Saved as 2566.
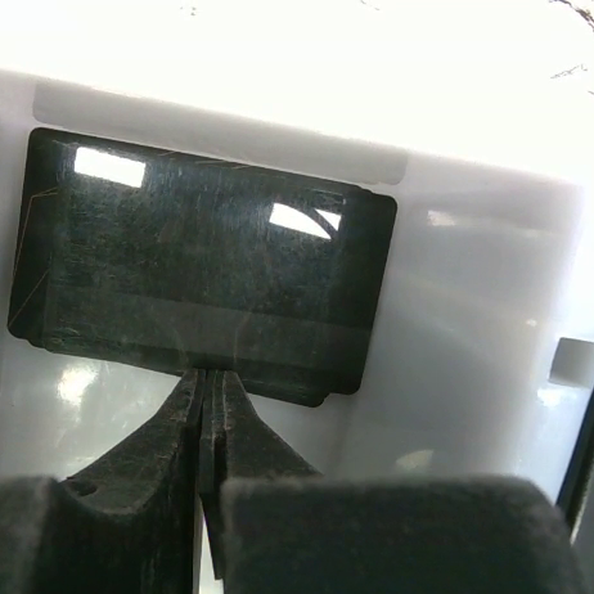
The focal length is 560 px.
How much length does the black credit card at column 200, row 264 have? 0.094 metres
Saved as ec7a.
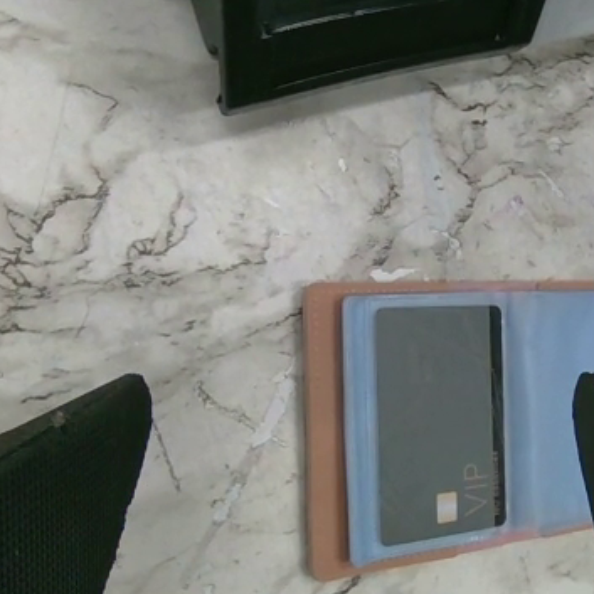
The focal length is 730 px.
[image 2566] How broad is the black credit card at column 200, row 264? 0.057 metres
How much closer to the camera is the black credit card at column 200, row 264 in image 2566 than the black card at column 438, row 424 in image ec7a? 0.126 metres
